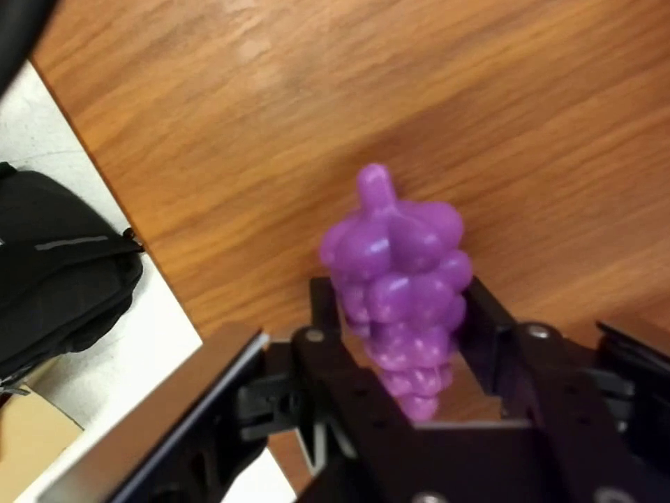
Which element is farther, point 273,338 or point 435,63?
point 273,338

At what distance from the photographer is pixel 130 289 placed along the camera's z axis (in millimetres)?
897

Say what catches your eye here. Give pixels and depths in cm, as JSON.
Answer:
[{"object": "black bag", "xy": [32, 279], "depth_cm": 73.0}]

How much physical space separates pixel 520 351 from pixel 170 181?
0.12 m

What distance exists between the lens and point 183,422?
92mm

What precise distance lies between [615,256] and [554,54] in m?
0.07

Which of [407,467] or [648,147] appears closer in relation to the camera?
[407,467]

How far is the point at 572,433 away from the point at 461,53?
11.3 cm

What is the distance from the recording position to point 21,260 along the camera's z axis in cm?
73.1

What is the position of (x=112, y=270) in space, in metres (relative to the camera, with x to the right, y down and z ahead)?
(-0.380, 0.033, 0.861)

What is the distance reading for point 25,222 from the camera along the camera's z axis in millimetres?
794

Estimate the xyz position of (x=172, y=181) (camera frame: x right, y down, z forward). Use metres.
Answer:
(-0.056, -0.024, 0.174)

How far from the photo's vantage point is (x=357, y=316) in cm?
15.2

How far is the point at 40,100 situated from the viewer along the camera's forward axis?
35.94 inches

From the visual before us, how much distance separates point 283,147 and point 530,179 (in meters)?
0.08

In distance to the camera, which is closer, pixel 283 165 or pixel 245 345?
pixel 245 345

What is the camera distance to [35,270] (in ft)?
2.42

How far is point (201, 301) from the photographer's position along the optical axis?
0.603 feet
